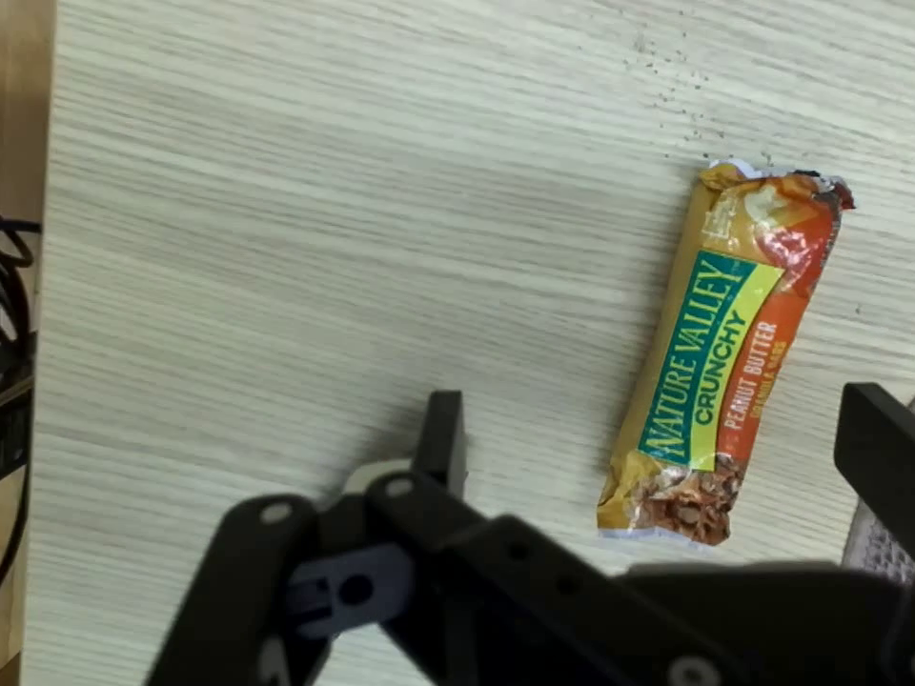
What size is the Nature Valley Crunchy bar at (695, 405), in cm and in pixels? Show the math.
Physical span ≈ 12.1 cm
Opposite edges: (647, 533), (784, 170)
Span in pixels = √((784 - 647)² + (533 - 170)²) = 388 px
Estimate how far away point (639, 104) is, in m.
0.214
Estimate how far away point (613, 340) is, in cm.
23.5
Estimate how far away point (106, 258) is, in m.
0.231
